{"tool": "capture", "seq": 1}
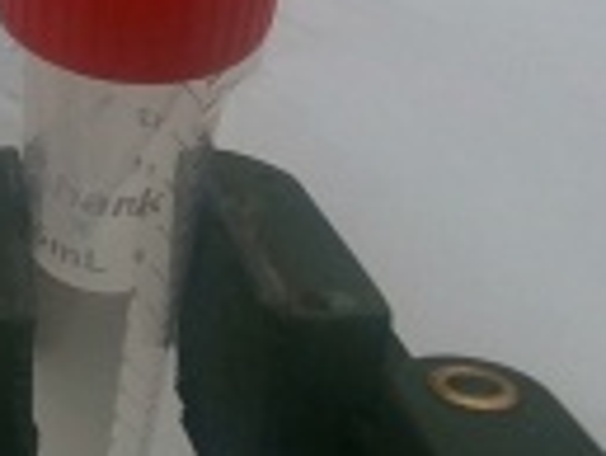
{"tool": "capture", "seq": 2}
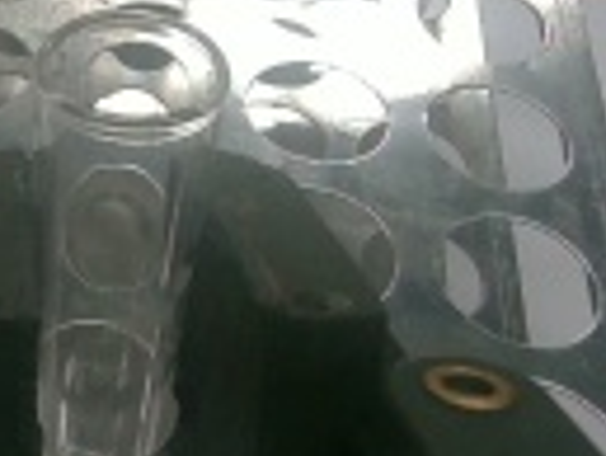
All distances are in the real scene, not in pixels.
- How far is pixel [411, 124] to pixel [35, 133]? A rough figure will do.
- 46 millimeters
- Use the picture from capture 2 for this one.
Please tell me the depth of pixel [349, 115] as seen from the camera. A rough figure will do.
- 130 millimeters
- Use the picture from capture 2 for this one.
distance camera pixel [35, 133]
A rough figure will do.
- 112 millimeters
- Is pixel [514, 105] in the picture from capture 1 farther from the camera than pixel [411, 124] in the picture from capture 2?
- yep
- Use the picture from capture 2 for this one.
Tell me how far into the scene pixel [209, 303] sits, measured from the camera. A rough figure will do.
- 90 millimeters
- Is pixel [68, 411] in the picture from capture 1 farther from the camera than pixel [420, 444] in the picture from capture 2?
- yep
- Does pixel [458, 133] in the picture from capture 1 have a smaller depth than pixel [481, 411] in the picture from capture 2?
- nope
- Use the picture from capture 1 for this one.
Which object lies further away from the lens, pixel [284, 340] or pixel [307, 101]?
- pixel [307, 101]
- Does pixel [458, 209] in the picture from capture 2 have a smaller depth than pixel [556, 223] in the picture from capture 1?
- yep
